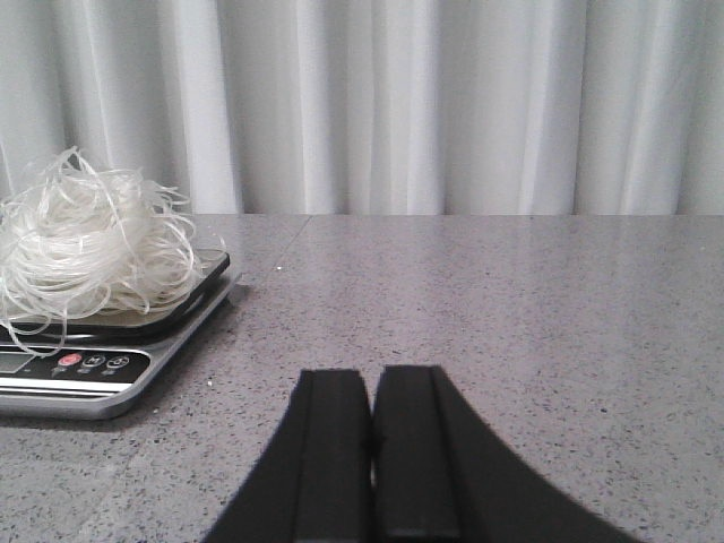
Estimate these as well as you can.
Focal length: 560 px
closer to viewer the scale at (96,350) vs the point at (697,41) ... scale at (96,350)
